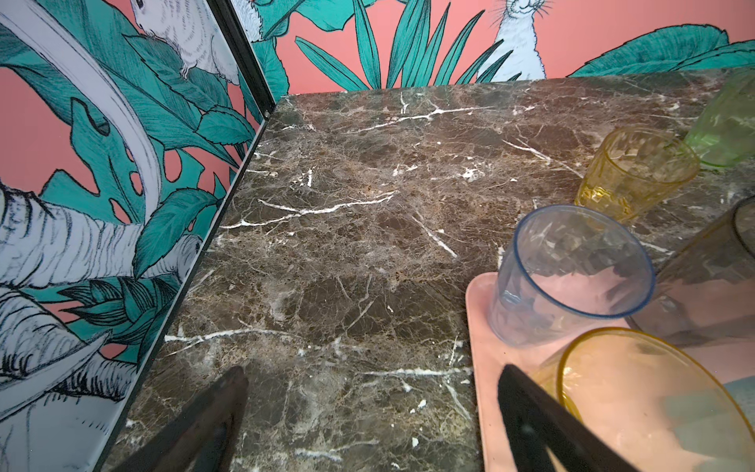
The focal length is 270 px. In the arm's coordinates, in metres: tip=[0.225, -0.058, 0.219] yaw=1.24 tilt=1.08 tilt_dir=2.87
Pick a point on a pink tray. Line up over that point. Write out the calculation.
Pink tray: pixel (494, 353)
Where the gripper would land: (389, 412)
Offset right in the image ~ 0.113 m
Offset up in the image ~ 0.047 m
Image right, in the arm's axes = (cos(yaw), sin(yaw)) = (cos(1.24), sin(1.24)) = (0.325, 0.946)
Image up, in the arm's axes = (-sin(yaw), cos(yaw)) = (-0.946, 0.325)
Move = offset right * image right + offset up * image up = 0.113 * (0.325, 0.946) + 0.047 * (-0.946, 0.325) = (-0.008, 0.122) m
New position = tip + move = (0.225, -0.058) + (-0.008, 0.122) = (0.217, 0.064) m
Length of the move = sqrt((-0.008)**2 + 0.122**2) = 0.122 m
Lined up already (within 0.02 m)? 0.122 >= 0.02, so no
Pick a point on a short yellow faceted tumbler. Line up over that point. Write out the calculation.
Short yellow faceted tumbler: pixel (627, 184)
Where the gripper would land: (389, 412)
Offset right in the image ~ 0.274 m
Offset up in the image ~ 0.188 m
Image right, in the arm's axes = (cos(yaw), sin(yaw)) = (cos(1.24), sin(1.24)) = (0.325, 0.946)
Image up, in the arm's axes = (-sin(yaw), cos(yaw)) = (-0.946, 0.325)
Move = offset right * image right + offset up * image up = 0.274 * (0.325, 0.946) + 0.188 * (-0.946, 0.325) = (-0.089, 0.320) m
New position = tip + move = (0.225, -0.058) + (-0.089, 0.320) = (0.136, 0.262) m
Length of the move = sqrt((-0.089)**2 + 0.320**2) = 0.332 m
Lined up already (within 0.02 m)? 0.332 >= 0.02, so no
